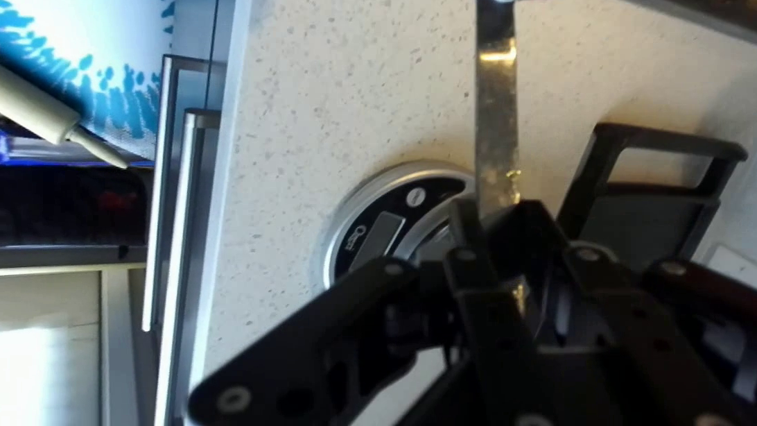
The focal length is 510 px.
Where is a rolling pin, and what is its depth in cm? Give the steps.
Position in the image: (16, 89)
Endpoints: (25, 127), (46, 93)
Apparent size = √((46 - 25)² + (127 - 93)²) = 40 px
Actual size ≈ 6.2 cm
Depth = focal length × actual size / apparent size = 510 × 6.2 / 40 = 79.0 cm
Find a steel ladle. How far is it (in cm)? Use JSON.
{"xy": [497, 100], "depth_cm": 16.6}
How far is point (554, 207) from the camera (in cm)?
49.1
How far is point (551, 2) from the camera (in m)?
0.379
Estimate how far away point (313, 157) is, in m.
0.340
